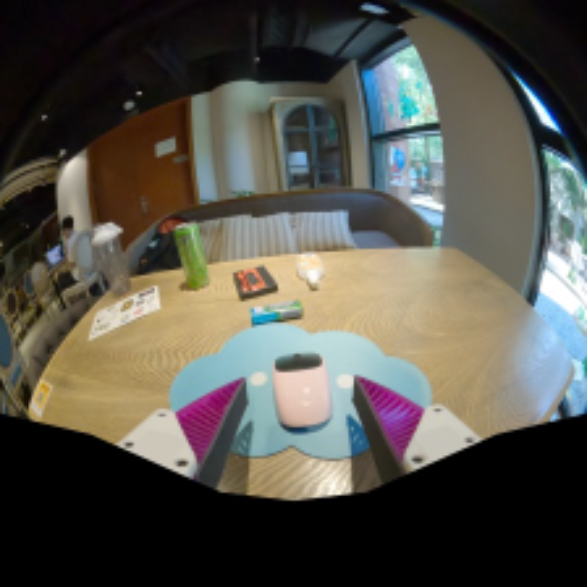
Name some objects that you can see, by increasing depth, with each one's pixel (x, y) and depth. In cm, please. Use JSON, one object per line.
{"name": "pink and black device", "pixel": [300, 381], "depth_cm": 21.5}
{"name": "blue cloud-shaped placemat", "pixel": [250, 355], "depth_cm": 30.4}
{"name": "green can", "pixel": [187, 237], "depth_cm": 44.8}
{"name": "clear plastic cup", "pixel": [106, 242], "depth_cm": 44.9}
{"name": "black red cassette tape", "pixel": [255, 281], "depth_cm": 47.5}
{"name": "striped cushion", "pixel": [239, 239], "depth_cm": 123.8}
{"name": "striped cushion", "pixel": [328, 229], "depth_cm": 124.6}
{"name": "striped cushion", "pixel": [273, 231], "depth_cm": 126.7}
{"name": "striped cushion", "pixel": [210, 231], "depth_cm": 136.1}
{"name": "brown sofa", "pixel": [376, 218], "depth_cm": 139.7}
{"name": "brown wooden door", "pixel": [132, 187], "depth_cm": 235.5}

